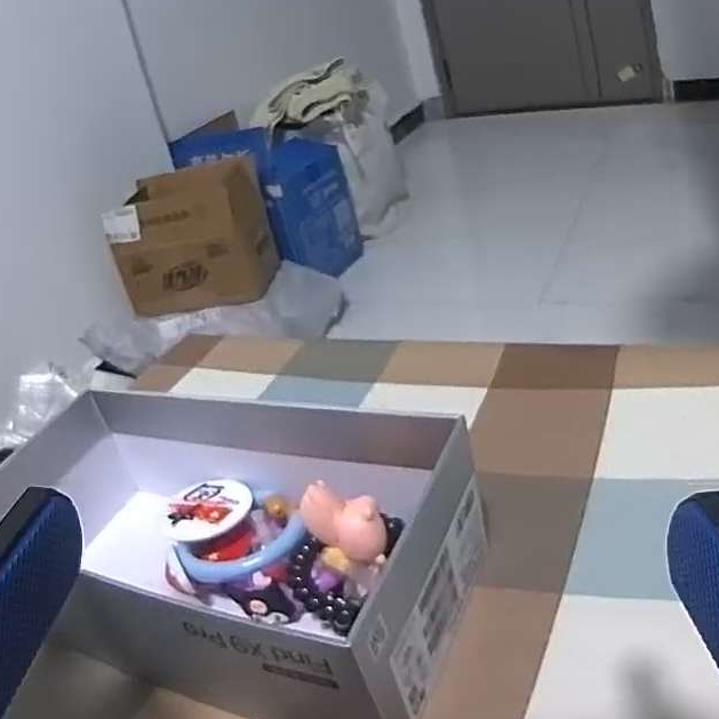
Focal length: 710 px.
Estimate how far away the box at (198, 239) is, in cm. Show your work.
Actual size ≈ 29.0 cm
Edge pixels: (114, 261), (267, 222)
Apparent size = √((267 - 114)² + (261 - 222)²) = 158 px
Distance = focal length · actual size / apparent size = 710 · 29.0 / 158 = 130.3 cm
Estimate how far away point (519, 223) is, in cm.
161.2
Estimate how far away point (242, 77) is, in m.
1.675
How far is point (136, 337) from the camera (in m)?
1.208
